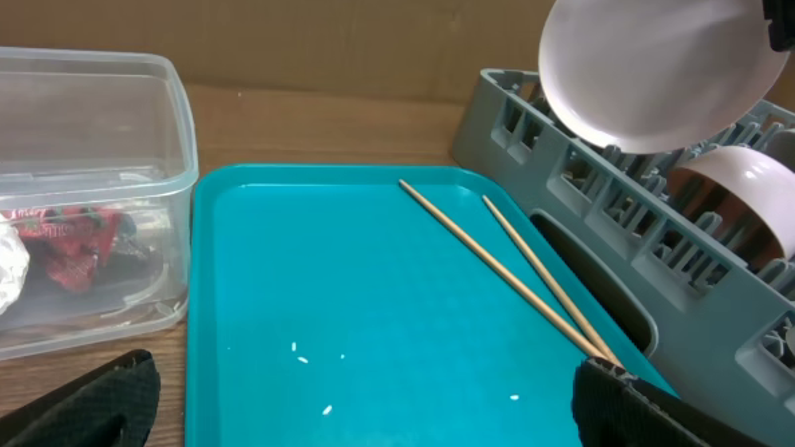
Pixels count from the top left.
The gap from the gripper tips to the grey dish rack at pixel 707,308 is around 29 centimeters.
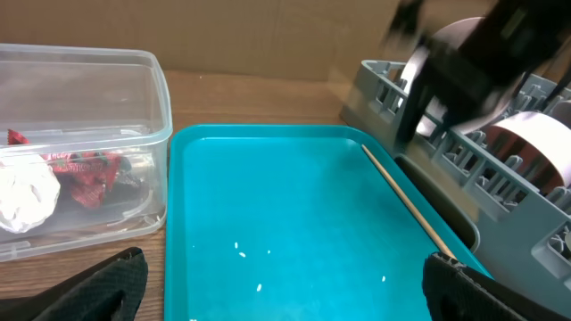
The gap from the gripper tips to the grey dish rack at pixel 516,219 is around 29 centimeters.
